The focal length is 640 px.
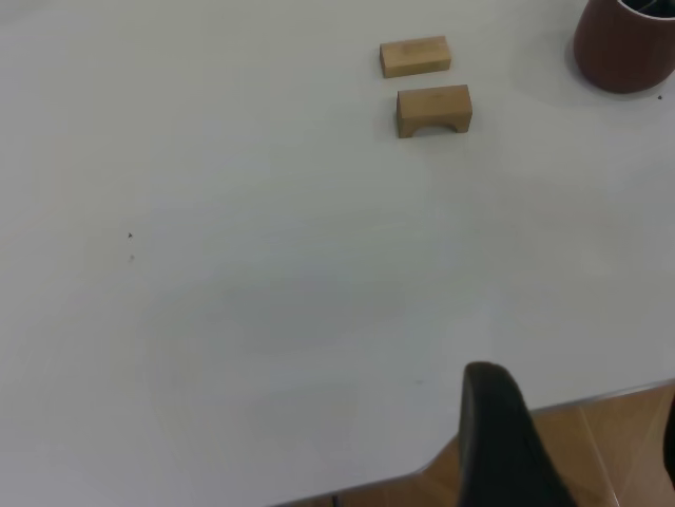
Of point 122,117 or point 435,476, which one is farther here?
point 122,117

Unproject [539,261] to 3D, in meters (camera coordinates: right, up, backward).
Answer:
(0.157, 0.000, -0.521)

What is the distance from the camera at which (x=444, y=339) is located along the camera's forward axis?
0.495 meters

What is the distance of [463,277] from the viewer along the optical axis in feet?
1.698

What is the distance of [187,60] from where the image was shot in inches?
24.99

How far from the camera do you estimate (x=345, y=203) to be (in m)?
0.554

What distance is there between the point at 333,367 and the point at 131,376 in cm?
15.3

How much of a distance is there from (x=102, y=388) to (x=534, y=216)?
368 mm

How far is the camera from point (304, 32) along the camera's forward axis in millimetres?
646

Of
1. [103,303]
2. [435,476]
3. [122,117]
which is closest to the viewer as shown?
[435,476]

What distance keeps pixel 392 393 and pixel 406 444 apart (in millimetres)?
37

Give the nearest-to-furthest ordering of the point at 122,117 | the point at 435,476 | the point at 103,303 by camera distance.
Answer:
1. the point at 435,476
2. the point at 103,303
3. the point at 122,117

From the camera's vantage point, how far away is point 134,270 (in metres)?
0.532

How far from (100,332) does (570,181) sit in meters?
0.405

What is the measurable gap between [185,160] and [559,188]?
1.077ft

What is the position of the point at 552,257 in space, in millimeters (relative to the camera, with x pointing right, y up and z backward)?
(167, 3, -523)

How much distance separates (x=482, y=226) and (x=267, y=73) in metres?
0.257

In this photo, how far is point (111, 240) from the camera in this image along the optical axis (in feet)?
1.793

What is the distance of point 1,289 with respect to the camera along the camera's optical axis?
529mm

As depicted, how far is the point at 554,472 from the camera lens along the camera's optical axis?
0.283ft

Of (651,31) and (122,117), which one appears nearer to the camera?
(651,31)

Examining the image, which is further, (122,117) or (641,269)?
(122,117)

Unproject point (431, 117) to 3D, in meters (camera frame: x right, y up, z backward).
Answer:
(0.076, 0.125, -0.564)
